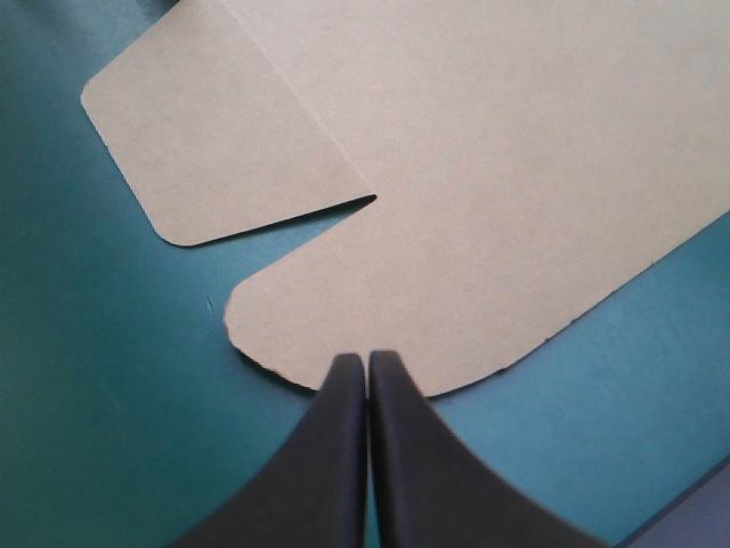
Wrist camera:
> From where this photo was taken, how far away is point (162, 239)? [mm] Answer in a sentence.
Along the camera's viewing axis, point (162, 239) is 260mm out.
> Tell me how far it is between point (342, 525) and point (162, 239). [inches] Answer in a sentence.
The vector from point (342, 525) to point (162, 239) has a length of 8.7in.
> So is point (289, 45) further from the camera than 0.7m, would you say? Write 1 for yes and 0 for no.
0
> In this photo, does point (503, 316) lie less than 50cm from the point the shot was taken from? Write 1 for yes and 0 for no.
1
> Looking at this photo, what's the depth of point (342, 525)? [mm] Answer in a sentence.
The camera is separated from point (342, 525) by 62mm.
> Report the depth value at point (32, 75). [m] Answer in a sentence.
Point (32, 75) has a depth from the camera of 0.301m.
